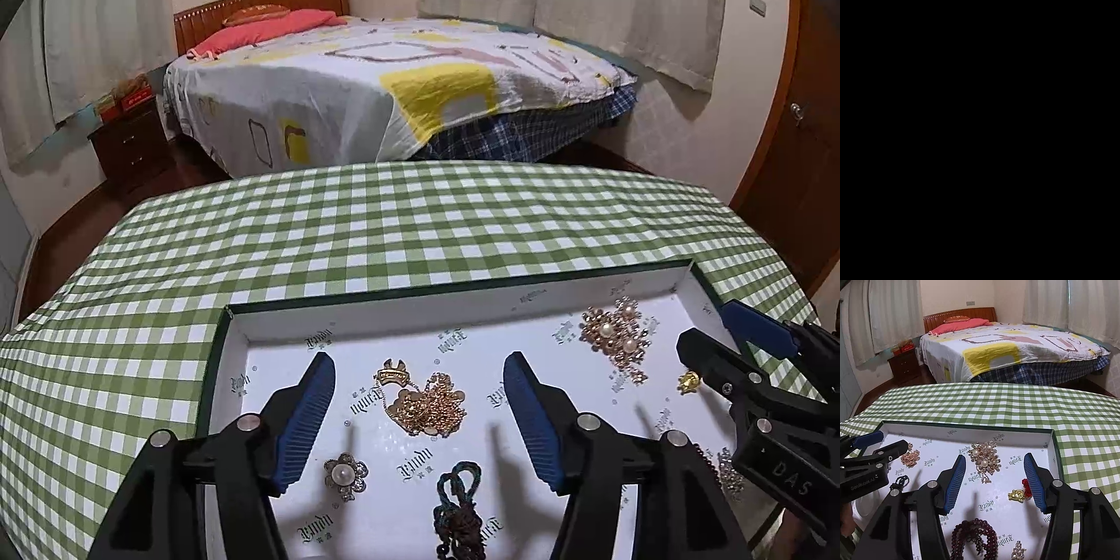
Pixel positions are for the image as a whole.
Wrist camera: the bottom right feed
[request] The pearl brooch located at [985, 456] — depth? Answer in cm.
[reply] 17.9 cm
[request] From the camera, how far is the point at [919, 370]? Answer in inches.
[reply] 75.2 in
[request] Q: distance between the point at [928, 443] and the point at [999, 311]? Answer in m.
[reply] 2.831 m
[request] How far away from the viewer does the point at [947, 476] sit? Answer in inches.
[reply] 3.5 in
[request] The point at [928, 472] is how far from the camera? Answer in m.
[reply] 0.184 m
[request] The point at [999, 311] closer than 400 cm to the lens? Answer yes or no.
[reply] Yes
